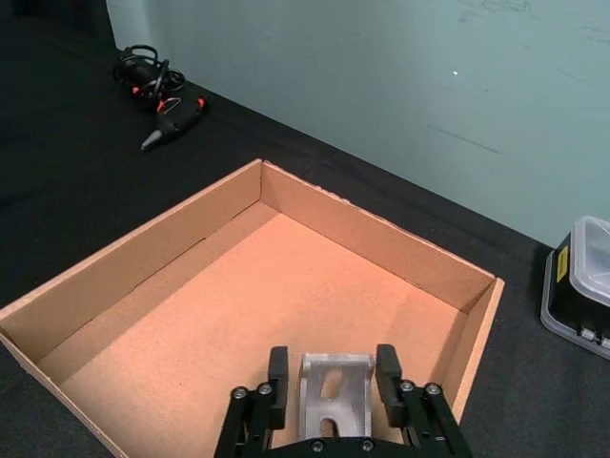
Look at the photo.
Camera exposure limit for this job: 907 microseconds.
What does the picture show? A black gripper with a metal bracket between its fingers over an open cardboard box.
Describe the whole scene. A black gripper is positioned over an open, shallow cardboard box, with a slotted silver metal bracket between its fingers. A black tool with red accents and a coiled cord lies behind the box, and a black case with a clear lid sits to the right. Everything rests on a black cloth in front of a pale blue-green wall.
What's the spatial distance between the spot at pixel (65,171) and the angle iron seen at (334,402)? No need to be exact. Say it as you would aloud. twenty-nine centimetres
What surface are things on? A black cloth
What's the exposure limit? 907 microseconds
